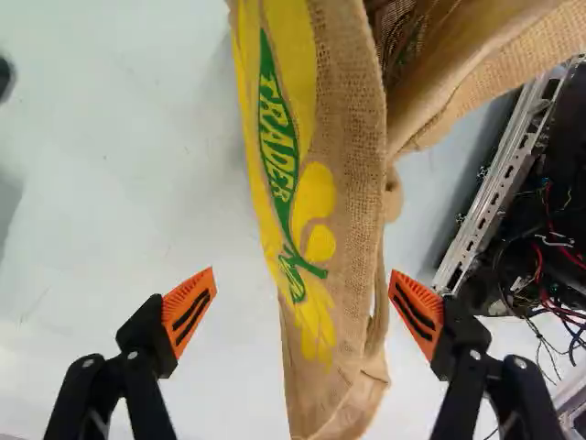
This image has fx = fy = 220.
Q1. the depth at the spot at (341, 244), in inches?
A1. 5.6 inches.

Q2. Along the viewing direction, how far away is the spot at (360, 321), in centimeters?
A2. 15.8 centimeters.

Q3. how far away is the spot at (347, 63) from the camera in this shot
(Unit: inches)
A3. 3.3 inches.

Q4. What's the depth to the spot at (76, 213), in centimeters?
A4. 38.3 centimeters.

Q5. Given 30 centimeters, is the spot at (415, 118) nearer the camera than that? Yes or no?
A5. Yes.

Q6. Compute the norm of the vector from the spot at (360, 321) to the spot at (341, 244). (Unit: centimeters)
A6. 6.0 centimeters.

